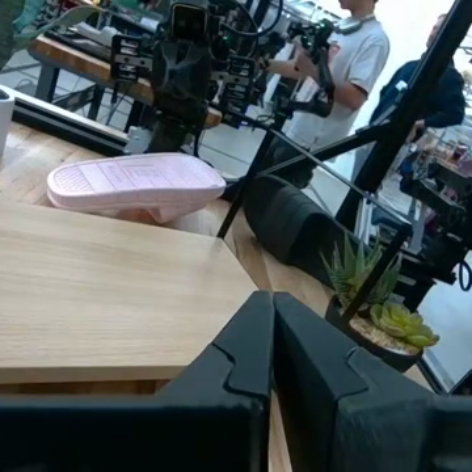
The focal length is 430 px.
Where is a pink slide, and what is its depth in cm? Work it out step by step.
Pixel: (165, 184)
Endpoints: (47, 188), (223, 188)
Span in the image = 223 - 47 = 176 px
True span: about 22.1 cm
Depth = focal length * true span / span in the image = 430 * 22.1 / 176 = 54.0 cm
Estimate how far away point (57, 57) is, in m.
1.614
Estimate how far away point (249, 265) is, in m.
0.570
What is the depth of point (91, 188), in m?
0.485
